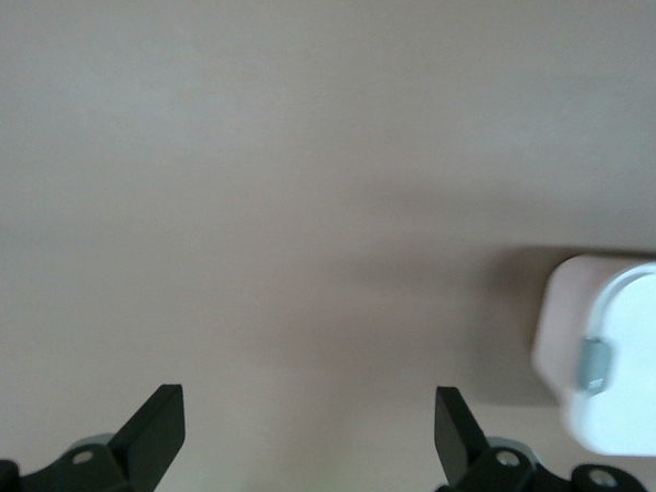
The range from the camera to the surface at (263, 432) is 65.7 centimeters.
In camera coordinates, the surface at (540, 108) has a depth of 55.9 centimeters.
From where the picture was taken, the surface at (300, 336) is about 62.2 centimeters away.
